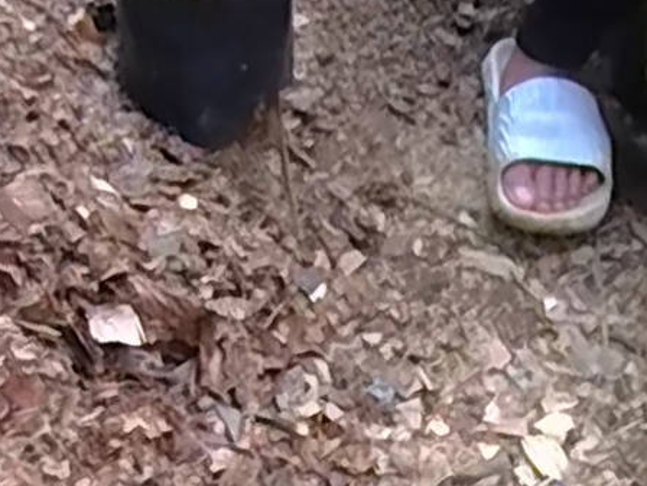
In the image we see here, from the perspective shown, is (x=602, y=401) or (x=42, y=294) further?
(x=602, y=401)

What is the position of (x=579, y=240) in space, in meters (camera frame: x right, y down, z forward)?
(0.249, 0.001, 0.938)

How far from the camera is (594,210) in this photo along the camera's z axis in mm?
921

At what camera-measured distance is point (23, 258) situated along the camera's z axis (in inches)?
25.17

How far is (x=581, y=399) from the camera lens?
825 mm

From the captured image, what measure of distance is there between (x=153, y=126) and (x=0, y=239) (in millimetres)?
288

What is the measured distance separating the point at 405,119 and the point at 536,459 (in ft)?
1.348

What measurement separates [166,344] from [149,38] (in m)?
0.295

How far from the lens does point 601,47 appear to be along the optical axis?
1.066 metres

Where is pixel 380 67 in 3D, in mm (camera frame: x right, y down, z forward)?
(61, -191, 1074)

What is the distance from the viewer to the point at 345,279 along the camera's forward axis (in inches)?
34.28

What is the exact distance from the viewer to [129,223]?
744mm

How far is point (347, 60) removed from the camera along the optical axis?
3.496ft

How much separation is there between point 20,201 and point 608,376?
52.3cm

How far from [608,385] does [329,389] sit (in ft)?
0.823

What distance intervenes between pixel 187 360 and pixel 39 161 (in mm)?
189

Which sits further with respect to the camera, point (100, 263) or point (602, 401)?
point (602, 401)

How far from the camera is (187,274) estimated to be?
2.473ft

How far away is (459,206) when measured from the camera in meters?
0.944

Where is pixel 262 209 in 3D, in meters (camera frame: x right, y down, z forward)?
(-0.059, -0.030, 0.901)
